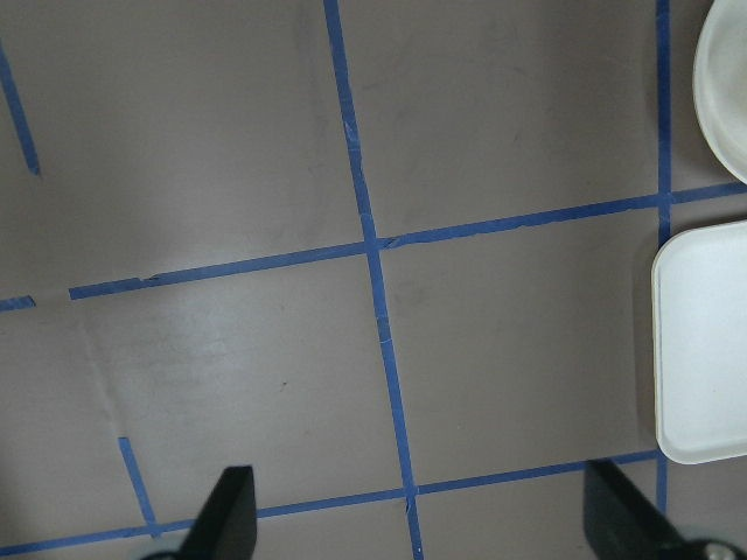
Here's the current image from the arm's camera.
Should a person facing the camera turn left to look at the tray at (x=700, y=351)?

Yes

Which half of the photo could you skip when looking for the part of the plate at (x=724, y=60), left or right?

Left

